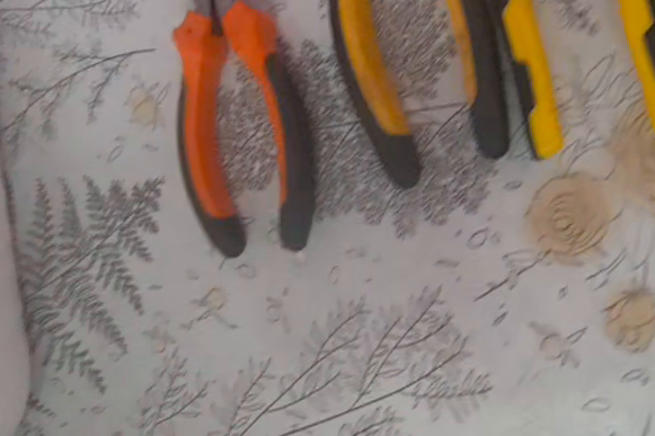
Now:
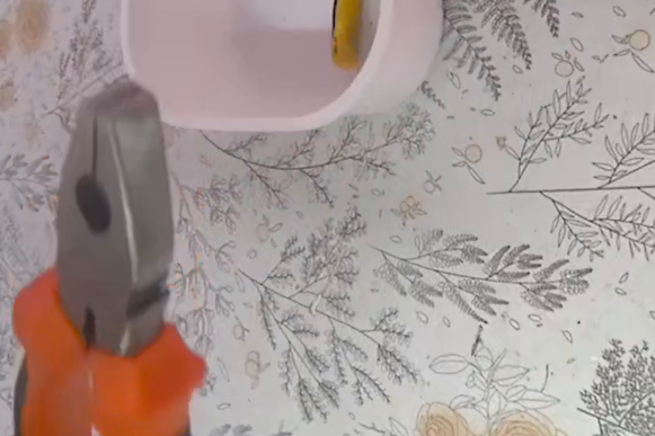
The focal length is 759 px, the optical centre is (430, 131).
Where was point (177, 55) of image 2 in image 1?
out of view
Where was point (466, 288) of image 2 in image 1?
out of view
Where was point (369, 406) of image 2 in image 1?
out of view
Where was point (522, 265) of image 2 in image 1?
out of view
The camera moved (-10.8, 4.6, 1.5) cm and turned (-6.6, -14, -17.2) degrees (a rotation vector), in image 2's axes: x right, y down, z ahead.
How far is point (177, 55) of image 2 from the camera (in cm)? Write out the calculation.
Match in image 1: out of view, so can't triangulate
Depth ≈ 38.9 cm
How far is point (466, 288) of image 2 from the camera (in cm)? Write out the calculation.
Match in image 1: out of view, so can't triangulate
Depth ≈ 35.1 cm
